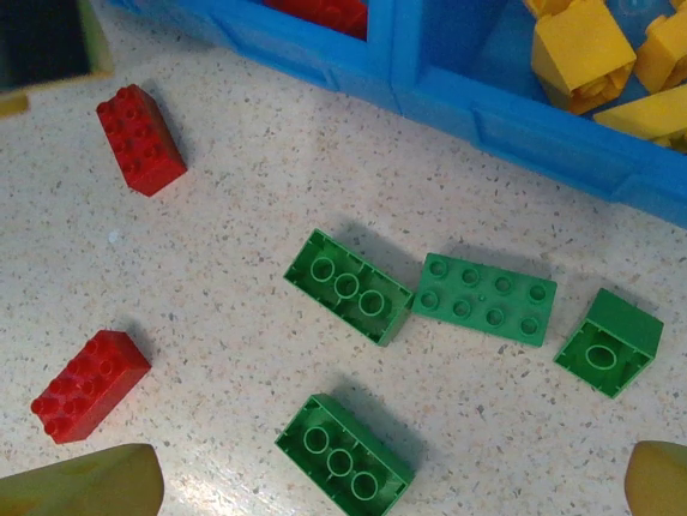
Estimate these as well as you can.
For an arm entering from the left edge of the camera's view, which of the green lego at (x=614, y=345) or the green rectangular brick at (x=361, y=474) is first in line?
The green rectangular brick

Which edge of the image, left or right, is the green lego at (x=614, y=345) closer to than the gripper is?
Right

In top-left-origin pixel coordinates, is the y of the green lego at (x=614, y=345) minus the y of the green rectangular brick at (x=361, y=474) negative or positive?
Negative

Of the green rectangular brick at (x=361, y=474) and the small green brick at (x=486, y=299), how many sit further right in the photo than the small green brick at (x=486, y=299): none or one?
None

Suppose the picture is rotated 270 degrees clockwise. Is the small green brick at (x=486, y=299) then in the top or bottom half?
Top

